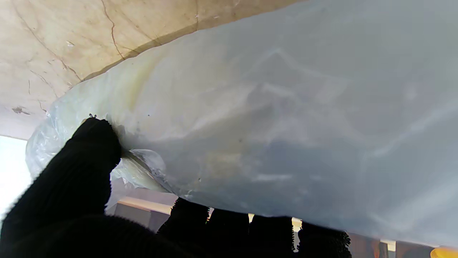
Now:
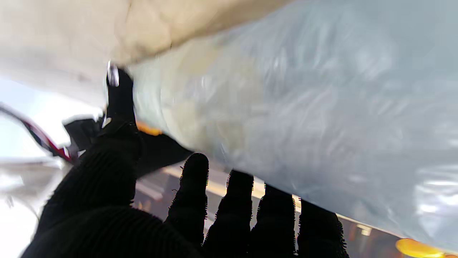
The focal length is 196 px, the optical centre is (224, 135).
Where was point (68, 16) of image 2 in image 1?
out of view
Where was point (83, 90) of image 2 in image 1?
[29, 127]
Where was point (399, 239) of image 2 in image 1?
[432, 249]
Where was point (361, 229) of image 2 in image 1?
[385, 244]
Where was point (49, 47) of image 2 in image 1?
out of view
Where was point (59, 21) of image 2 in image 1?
out of view
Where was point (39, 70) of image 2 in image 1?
out of view
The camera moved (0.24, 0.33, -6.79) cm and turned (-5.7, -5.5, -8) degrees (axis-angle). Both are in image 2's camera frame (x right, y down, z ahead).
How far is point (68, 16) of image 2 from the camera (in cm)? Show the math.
In image 1: out of view, so can't triangulate
Estimated depth ≈ 18.8 cm
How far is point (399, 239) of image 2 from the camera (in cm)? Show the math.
In image 1: (432, 249)
Lens distortion: too large to triangulate
Estimated depth ≈ 34.2 cm
